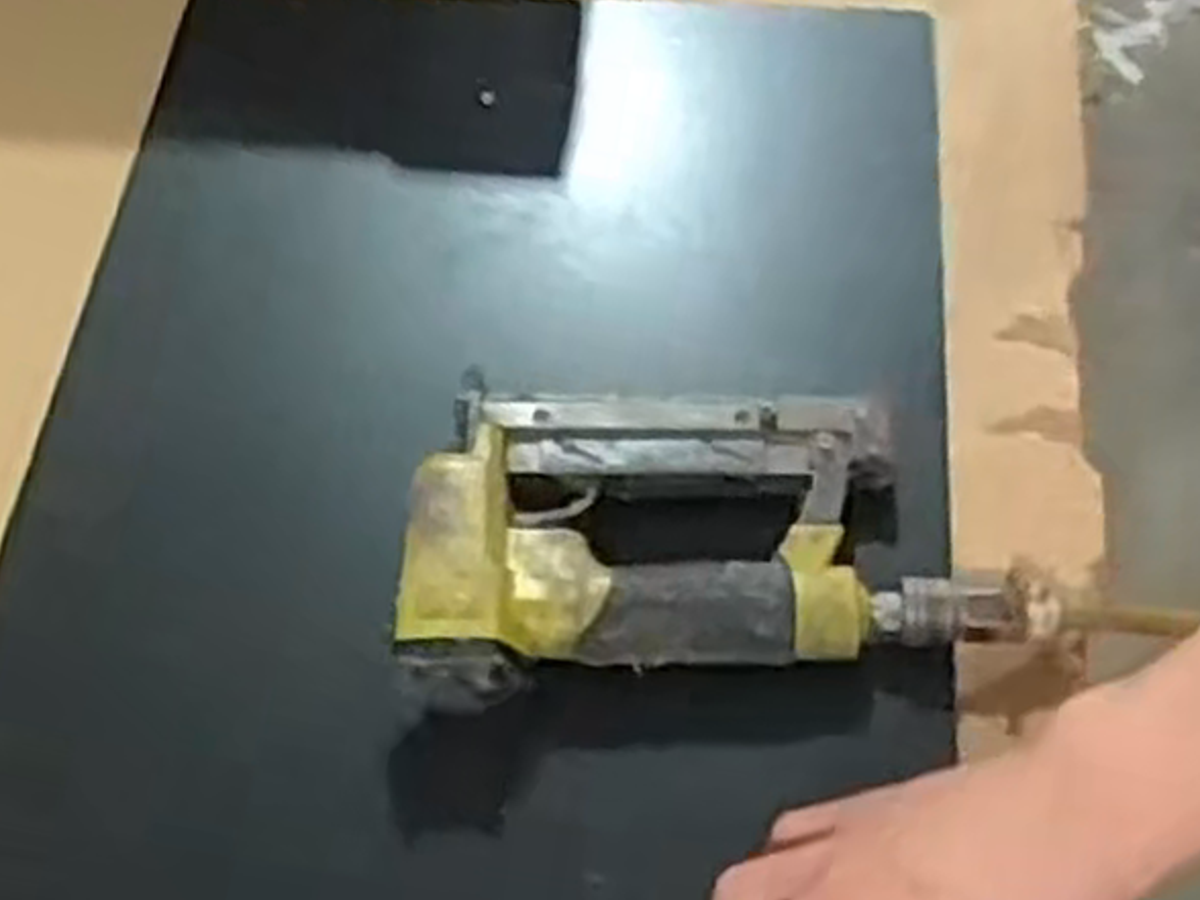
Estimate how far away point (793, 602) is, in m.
0.59
